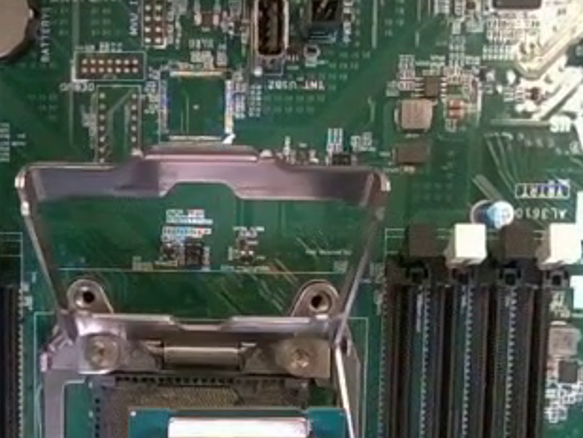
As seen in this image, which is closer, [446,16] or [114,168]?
[114,168]

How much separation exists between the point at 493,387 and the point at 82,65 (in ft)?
0.404

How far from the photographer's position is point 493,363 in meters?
0.180

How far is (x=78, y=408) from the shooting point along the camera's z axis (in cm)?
17.0

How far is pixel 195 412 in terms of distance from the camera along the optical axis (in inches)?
5.75

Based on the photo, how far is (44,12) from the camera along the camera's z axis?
174mm

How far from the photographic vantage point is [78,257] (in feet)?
0.569

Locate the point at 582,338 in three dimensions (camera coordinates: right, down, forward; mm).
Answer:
(68, 29, 187)

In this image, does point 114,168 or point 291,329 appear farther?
point 291,329

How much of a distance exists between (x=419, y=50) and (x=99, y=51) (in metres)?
0.075

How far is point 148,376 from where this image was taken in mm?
170

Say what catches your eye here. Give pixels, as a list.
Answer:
- cpu cover [202, 191]

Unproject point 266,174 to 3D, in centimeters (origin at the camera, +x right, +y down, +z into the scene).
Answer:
(-0.4, -0.7, 12.0)

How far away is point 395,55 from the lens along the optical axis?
183mm

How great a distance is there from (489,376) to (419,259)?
0.037 m

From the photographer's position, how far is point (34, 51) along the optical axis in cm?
17.3

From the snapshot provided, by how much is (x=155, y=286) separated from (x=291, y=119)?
0.051 m
